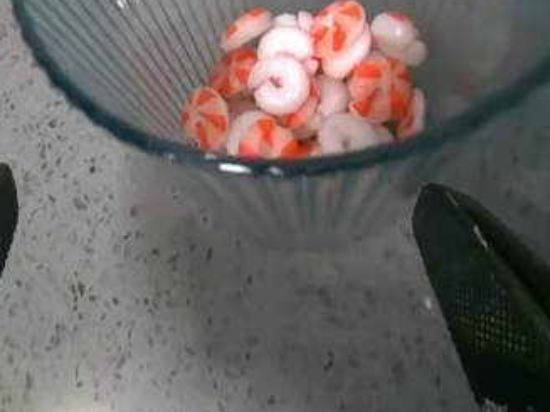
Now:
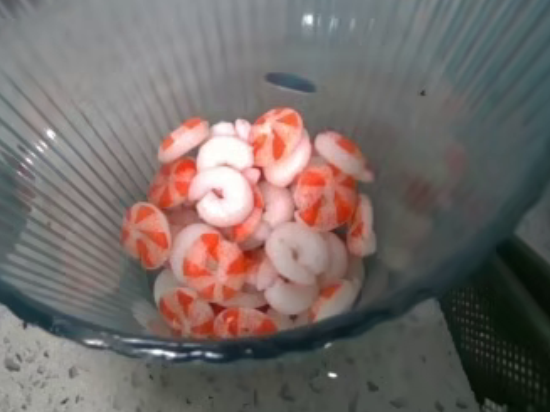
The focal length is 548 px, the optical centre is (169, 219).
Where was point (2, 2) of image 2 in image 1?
out of view
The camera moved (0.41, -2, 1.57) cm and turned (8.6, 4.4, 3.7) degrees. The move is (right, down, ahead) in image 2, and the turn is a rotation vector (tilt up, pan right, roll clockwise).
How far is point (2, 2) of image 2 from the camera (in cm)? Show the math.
Same point in image 1: out of view, so can't triangulate
Depth by eye ≈ 11.6 cm
